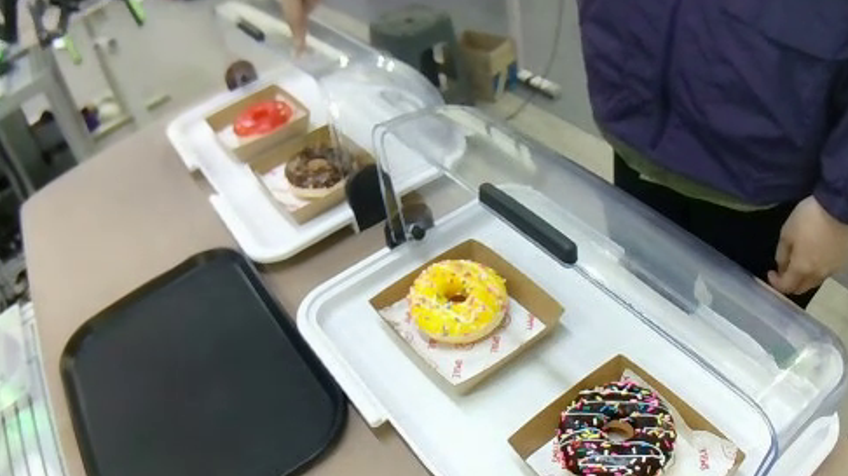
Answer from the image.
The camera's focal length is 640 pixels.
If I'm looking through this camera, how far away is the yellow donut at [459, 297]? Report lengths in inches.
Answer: about 22.9in
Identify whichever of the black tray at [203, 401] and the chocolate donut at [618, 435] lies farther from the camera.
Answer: the black tray
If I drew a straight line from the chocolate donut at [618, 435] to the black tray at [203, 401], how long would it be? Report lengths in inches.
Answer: about 15.4in
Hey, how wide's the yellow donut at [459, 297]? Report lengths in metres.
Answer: about 0.087m
